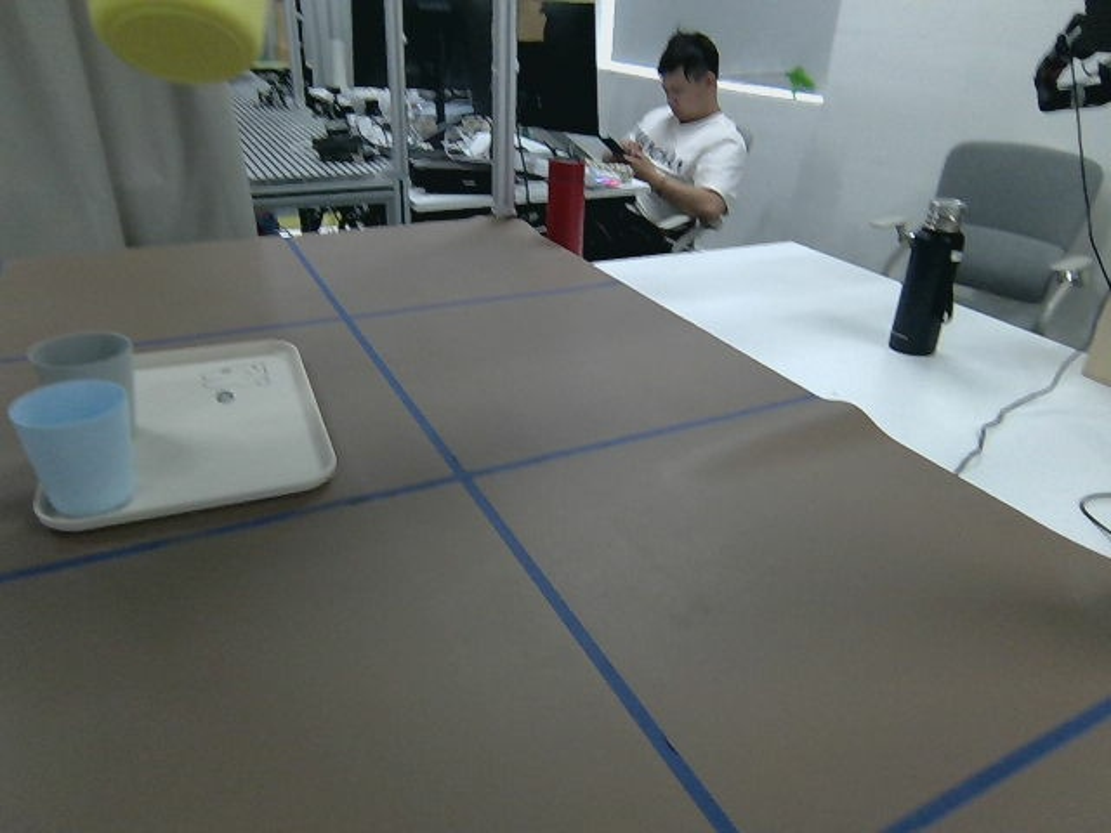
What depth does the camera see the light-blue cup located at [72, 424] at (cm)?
Around 56.5 cm
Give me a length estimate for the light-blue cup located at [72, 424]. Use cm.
Around 10.5 cm
